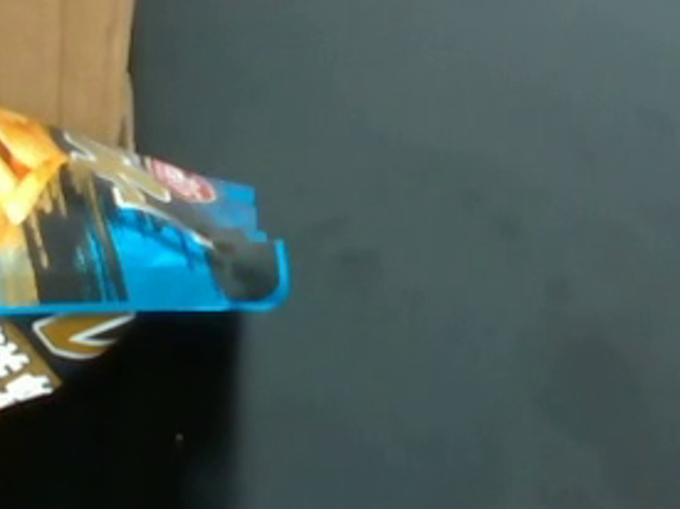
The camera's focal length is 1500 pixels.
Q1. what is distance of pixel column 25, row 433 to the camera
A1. Estimated at 41.1 centimeters.

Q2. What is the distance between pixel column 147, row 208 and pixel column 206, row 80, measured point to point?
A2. My estimate is 19.4 centimeters.

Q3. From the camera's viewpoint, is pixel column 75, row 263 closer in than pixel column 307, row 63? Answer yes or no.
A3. Yes

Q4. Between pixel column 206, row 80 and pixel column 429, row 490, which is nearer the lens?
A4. Pixel column 429, row 490 is closer.

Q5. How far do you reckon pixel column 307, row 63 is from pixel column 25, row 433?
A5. ~21.5 centimeters

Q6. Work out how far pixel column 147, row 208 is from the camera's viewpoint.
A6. It's 36.7 centimeters away.

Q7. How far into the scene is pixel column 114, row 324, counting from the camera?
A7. 37.0 centimeters.

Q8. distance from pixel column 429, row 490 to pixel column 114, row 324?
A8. 10.3 centimeters or so.

